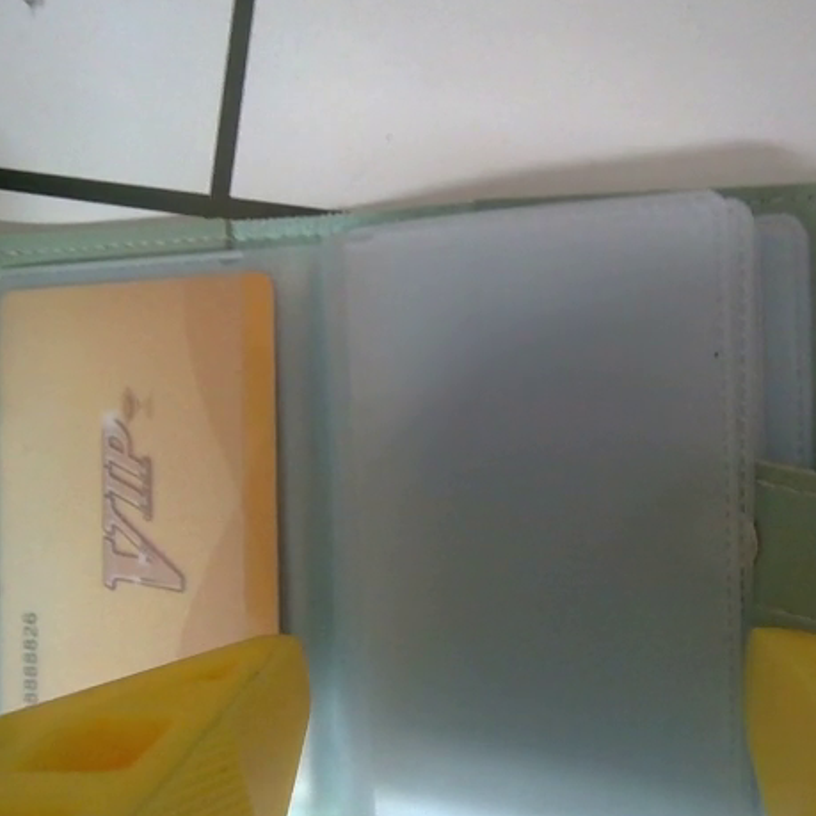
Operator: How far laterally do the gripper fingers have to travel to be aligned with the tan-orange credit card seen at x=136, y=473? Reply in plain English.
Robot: To line the gripper up with the tan-orange credit card seen at x=136, y=473, it needs to move 64 millimetres to the left.
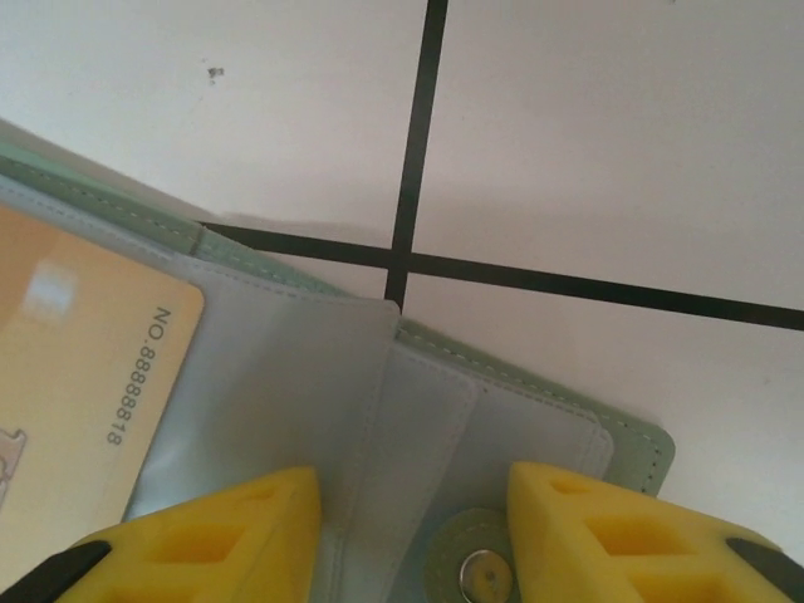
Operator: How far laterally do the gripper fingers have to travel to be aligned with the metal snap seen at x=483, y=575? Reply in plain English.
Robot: To line the gripper up with the metal snap seen at x=483, y=575, it needs to move 13 millimetres to the right.
